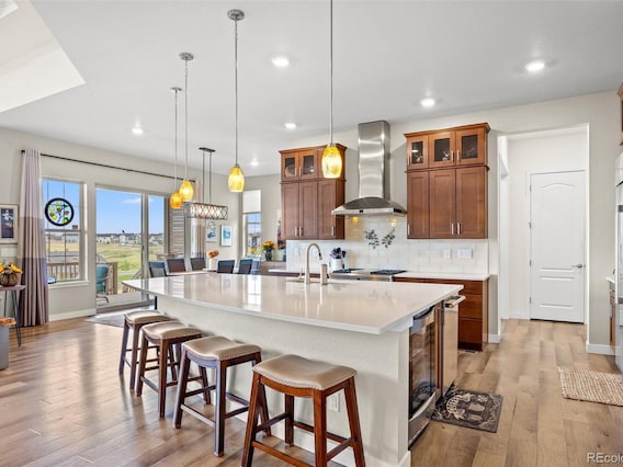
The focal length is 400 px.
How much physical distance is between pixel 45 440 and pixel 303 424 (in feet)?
5.31

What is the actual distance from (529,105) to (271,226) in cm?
604

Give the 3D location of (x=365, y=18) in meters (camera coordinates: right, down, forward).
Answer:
(0.40, -1.57, 2.92)

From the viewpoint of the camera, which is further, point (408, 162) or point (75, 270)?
point (75, 270)

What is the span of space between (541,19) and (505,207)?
12.8ft

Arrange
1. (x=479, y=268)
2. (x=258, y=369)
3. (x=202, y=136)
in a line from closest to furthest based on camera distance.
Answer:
(x=258, y=369) < (x=479, y=268) < (x=202, y=136)

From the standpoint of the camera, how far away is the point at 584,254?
6.05m

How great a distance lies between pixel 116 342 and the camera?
4834 mm

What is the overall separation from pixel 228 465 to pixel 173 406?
3.17ft

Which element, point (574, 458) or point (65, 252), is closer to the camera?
point (574, 458)

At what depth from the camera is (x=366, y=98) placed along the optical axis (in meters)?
4.56

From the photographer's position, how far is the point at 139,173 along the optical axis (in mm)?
7593

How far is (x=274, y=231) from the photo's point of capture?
941 centimetres

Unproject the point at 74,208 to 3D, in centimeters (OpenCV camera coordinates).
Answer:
(-396, -41, 661)

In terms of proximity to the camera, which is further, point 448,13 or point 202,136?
point 202,136

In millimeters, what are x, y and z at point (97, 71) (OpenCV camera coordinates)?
(-2075, -1566, 3837)

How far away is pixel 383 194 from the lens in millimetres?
5456

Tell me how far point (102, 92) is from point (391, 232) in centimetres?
397

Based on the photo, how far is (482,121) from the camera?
5.03 metres

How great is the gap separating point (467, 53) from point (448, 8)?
0.77 meters

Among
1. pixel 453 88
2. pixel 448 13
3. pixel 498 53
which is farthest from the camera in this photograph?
pixel 453 88

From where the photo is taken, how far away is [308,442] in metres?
2.34

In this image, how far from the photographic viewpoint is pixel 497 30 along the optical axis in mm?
3084
